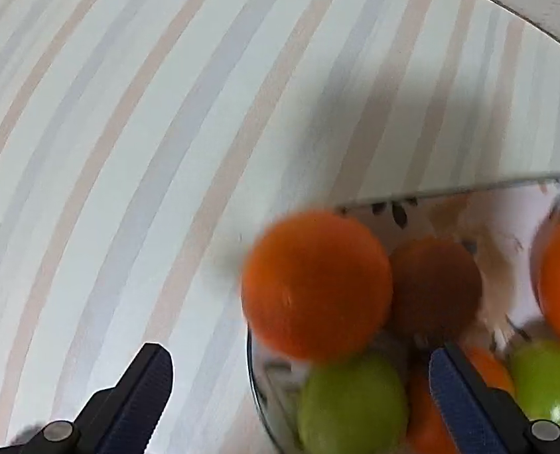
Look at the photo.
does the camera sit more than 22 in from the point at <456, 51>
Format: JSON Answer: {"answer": false}
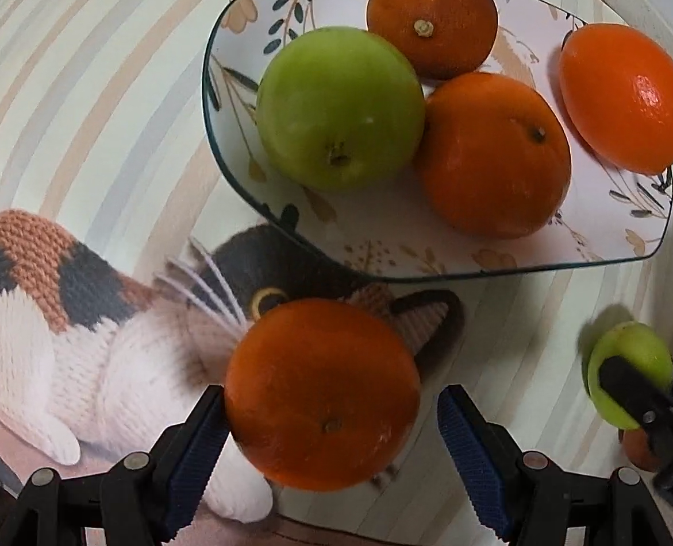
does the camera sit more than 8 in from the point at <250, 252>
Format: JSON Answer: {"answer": false}
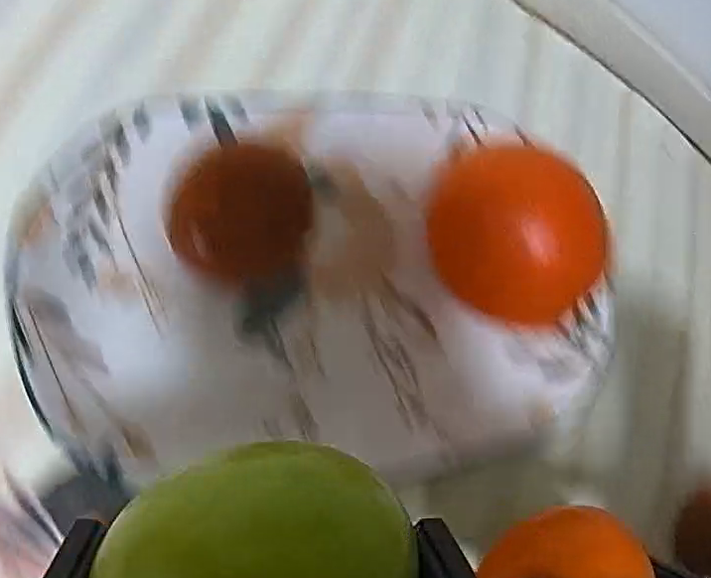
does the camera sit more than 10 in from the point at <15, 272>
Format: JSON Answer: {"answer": false}
